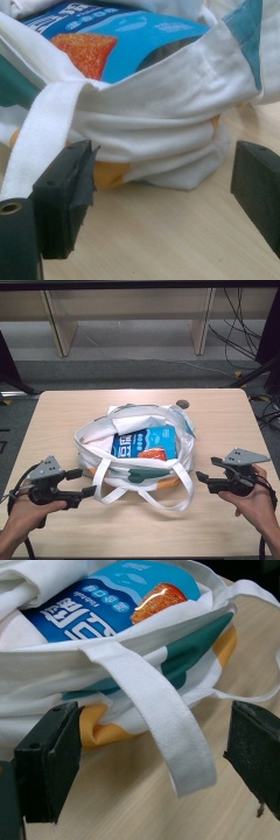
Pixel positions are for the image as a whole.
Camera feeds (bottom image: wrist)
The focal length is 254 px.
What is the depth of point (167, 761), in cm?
11.7
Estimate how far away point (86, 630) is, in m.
0.227
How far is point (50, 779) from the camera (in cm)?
7.0
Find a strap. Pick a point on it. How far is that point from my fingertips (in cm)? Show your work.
Where the fingertips would meet: pixel (156, 716), depth ≈ 11.4 cm
Strap: pixel (162, 712), depth ≈ 11.9 cm
Ahead = object depth - fingertip depth = 11.9 - 11.4 = 0.5 cm
Right of the fingertips ≈ 0.3 cm
Down from the fingertips ≈ -0.2 cm
Total distance = √(ahead² + right² + down²) = √(0.5² + 0.3² + (-0.2)²) = 0.6 cm
